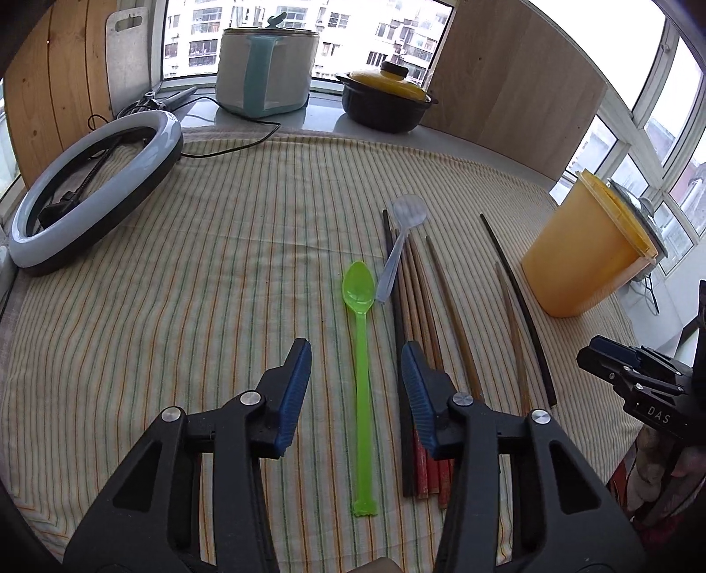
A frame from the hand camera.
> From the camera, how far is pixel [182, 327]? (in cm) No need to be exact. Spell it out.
Fifteen centimetres.
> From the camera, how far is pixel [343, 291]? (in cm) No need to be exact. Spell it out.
Nineteen centimetres.
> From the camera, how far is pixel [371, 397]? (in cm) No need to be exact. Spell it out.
Sixteen centimetres.
